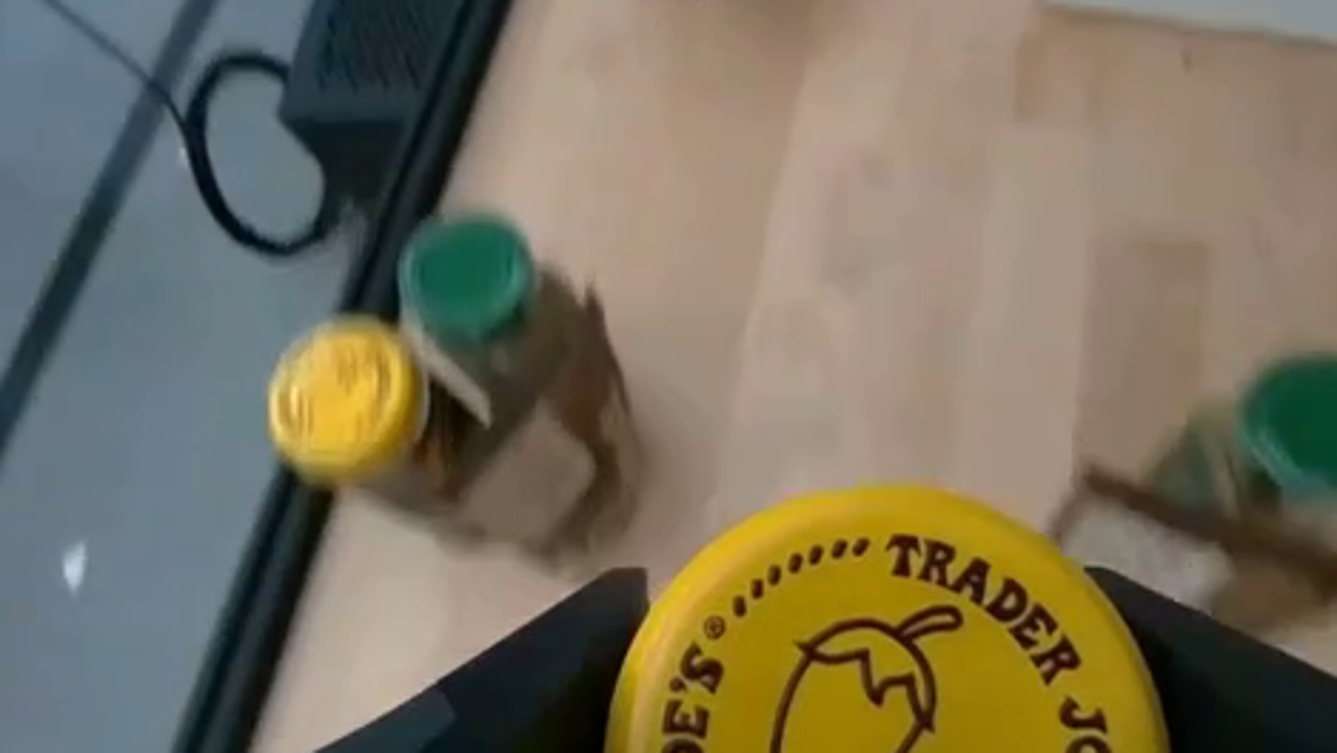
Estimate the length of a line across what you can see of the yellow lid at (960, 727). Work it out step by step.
Real size ≈ 4.6 cm
Opposite edges: (611, 727), (1161, 727)
Size in the image = 1161 − 611 = 550 px
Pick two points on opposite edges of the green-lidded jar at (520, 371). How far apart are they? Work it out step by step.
Real size ≈ 13.3 cm
Opposite edges: (466, 214), (582, 551)
Size in the image = √((582 − 466)² + (551 − 214)²) = 356 px
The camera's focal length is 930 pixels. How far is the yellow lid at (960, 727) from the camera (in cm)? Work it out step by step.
Depth = focal length × real size ÷ size in the image = 930 × 4.6 ÷ 550 = 7.8 cm
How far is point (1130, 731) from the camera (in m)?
0.076
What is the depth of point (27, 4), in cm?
171.9
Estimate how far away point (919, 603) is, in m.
0.078
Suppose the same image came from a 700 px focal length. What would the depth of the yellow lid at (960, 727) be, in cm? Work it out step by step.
Depth = focal length × real size ÷ size in the image = 700 × 4.6 ÷ 550 = 5.9 cm
